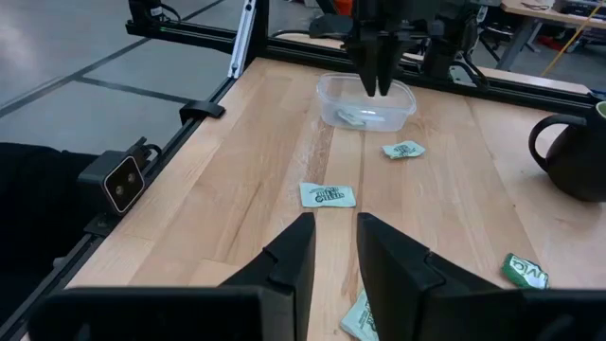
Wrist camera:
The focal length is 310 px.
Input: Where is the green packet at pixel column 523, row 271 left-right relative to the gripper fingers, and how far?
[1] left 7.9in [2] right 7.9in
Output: 2
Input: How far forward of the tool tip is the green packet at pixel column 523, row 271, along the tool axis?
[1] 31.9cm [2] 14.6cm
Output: 2
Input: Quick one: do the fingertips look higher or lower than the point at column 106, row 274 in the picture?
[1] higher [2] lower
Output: 1
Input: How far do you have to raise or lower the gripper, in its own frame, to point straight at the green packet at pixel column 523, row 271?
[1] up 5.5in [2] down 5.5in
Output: 2
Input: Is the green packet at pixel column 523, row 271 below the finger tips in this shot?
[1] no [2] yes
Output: 2
